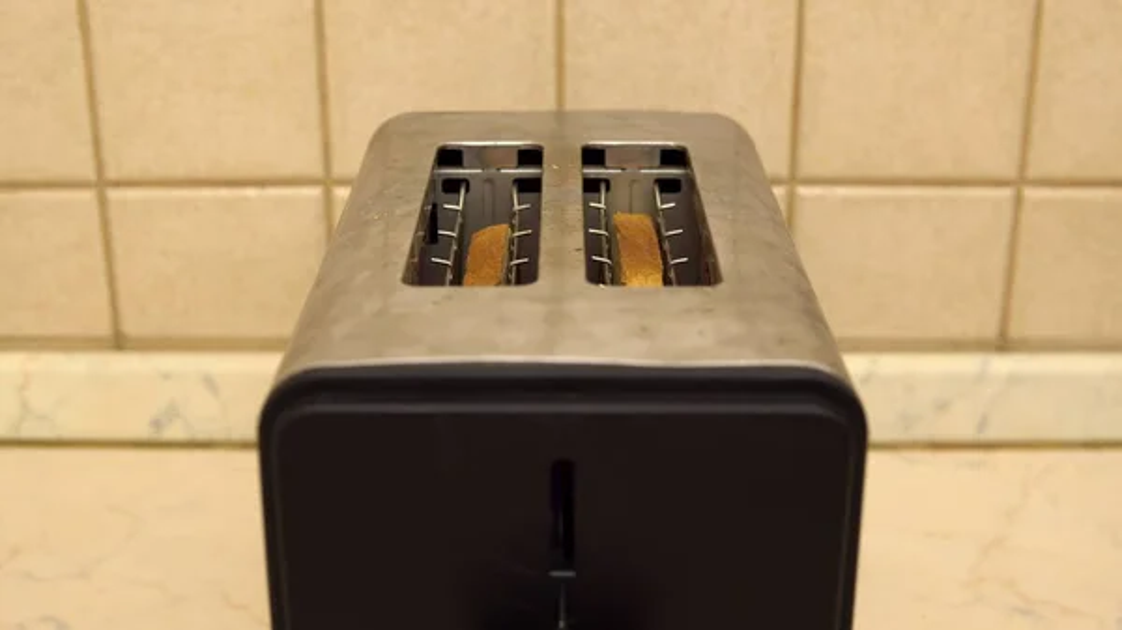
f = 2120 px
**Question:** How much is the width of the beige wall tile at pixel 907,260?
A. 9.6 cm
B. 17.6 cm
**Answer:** A. 9.6 cm

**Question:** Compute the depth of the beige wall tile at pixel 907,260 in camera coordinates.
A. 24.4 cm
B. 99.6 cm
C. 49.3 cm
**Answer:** B. 99.6 cm

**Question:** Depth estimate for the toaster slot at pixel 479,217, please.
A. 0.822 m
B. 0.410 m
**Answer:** A. 0.822 m

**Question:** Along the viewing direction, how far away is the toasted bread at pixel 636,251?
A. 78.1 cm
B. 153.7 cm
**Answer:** A. 78.1 cm

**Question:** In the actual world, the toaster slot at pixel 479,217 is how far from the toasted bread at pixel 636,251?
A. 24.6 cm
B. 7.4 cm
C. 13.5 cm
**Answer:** B. 7.4 cm

